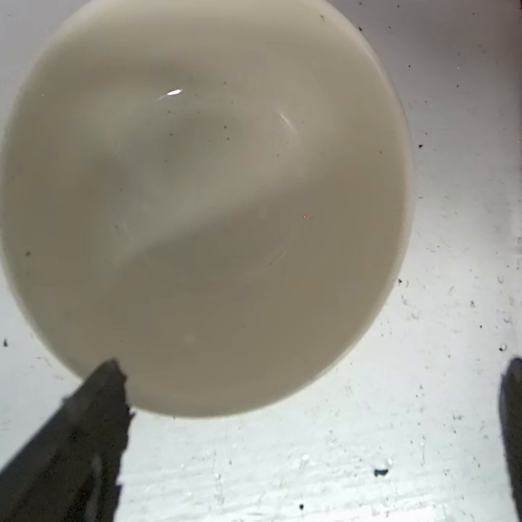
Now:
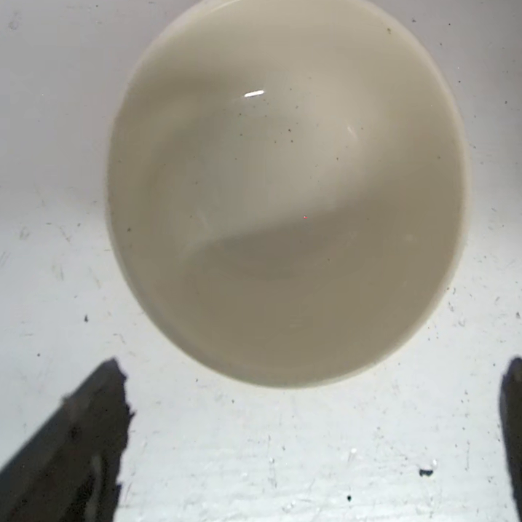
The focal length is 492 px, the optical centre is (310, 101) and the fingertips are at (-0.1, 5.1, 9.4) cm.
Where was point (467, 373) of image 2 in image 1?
[421, 367]
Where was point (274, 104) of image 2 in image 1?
[207, 100]
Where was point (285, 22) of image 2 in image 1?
[207, 10]
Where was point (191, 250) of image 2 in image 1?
[115, 266]
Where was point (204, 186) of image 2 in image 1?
[129, 194]
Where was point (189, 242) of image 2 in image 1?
[113, 257]
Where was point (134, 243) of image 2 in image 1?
[35, 268]
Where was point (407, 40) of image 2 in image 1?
[342, 26]
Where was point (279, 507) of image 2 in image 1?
out of view
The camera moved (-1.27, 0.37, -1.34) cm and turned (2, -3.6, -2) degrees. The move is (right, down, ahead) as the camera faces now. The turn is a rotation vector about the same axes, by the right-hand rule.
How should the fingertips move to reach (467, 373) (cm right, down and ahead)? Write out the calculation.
In image 1: (421, 367)
Lens distortion: small
Corrected for the turn = (421, 367) rotated by (-2, 3.6, 2) degrees = (447, 399)
Parallax in y = 399 - 373 = 26 px
Pixels from centre = 399 - 101 = 298 px
Depth = (focal length * move down - pixels from centre * move ahead) / parallax = (492 * 0.37 - 298 * (-1.34)) / 26 = (182.04 - (-399.32)) / 26 = 581.36 / 26 = 22.4 cm
Right of the camera ≈ 7.1 cm
Down from the camera ≈ 11.7 cm
Offset = (right, down, depth) - fingertips = (7.1, 11.7, 22.4) - (-0.1, 5.1, 9.4) = (7.2, 6.6, 13.0) cm
Is that point where the fingertips would close? no
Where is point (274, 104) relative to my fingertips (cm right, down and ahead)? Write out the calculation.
In image 1: (207, 100)
Lens distortion: small
Corrected for the turn = (207, 100) rotated by (-2, 3.6, 2) degrees = (239, 114)
Parallax in x = 239 - 274 = -35 px
Pixels from centre = 239 - 310 = -71 px
Depth = (focal length * move right - pixels from centre * move ahead) / parallax = (492 * (-1.27) - (-71) * (-1.34)) / (-35) = (-624.84 - 95.14) / (-35) = -719.98 / (-35) = 20.6 cm
Right of the camera = (x - centre x) * depth / focal length = (274 - 310) * 20.6 / 492 = -1.5 cm
Down from the camera = (y - centre y) * depth / focal length = (104 - 101) * 20.6 / 492 = 0.1 cm
Offset = (right, down, depth) - fingertips = (-1.5, 0.1, 20.6) - (-0.1, 5.1, 9.4) = (-1.4, -5.0, 11.2) cm
Is that point where the fingertips would close? no
